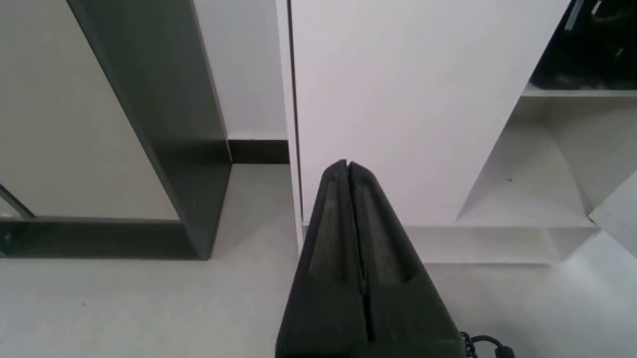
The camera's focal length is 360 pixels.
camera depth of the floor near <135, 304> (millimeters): 517
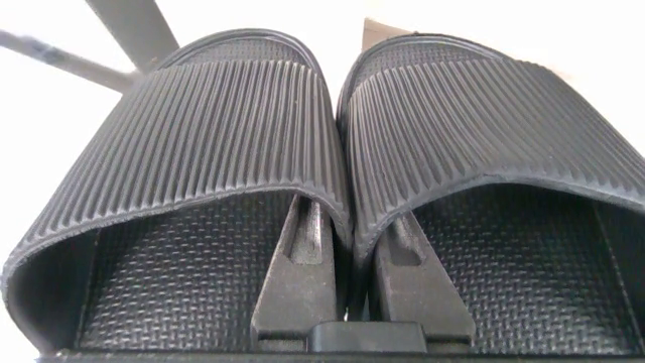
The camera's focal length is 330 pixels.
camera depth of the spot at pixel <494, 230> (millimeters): 108
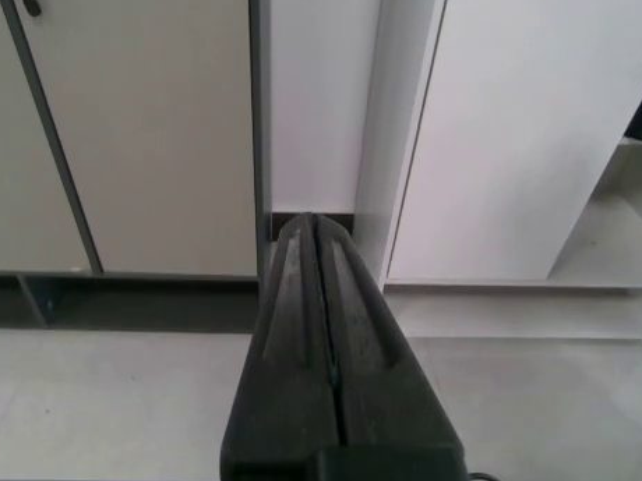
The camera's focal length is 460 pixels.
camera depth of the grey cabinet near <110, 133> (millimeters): 443
